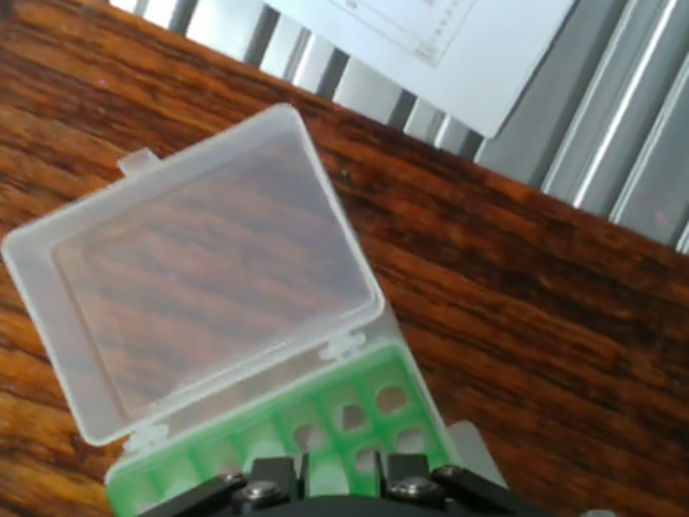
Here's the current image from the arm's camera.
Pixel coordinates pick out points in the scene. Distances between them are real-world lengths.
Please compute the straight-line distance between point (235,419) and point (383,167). 16.8 centimeters
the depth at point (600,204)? 42.1 centimeters
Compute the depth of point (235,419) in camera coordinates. 30.3 centimeters
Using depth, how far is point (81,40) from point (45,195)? 8.1 centimeters
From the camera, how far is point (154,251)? 40.3 centimeters
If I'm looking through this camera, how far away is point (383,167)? 41.7 centimeters
